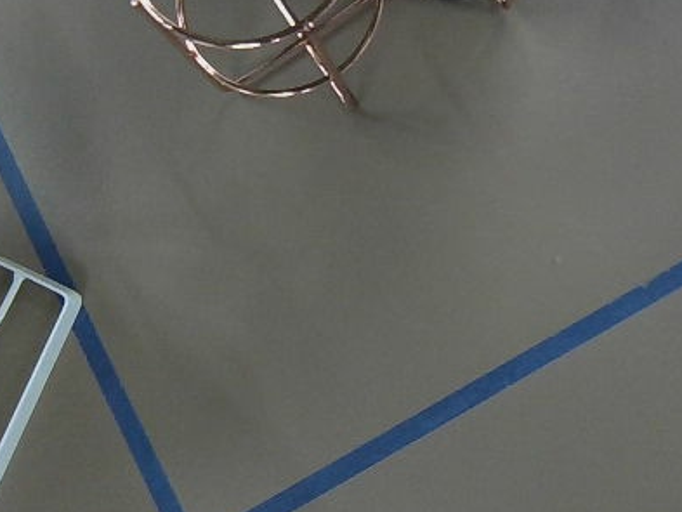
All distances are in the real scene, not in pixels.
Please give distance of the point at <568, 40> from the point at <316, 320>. 17.6 cm
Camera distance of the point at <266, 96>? 37.9 cm
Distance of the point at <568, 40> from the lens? 36.9 cm
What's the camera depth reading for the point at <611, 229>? 35.9 cm
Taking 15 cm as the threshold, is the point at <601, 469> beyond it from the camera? Yes
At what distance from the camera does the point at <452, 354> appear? 36.5 cm
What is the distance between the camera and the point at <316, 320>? 37.5 cm
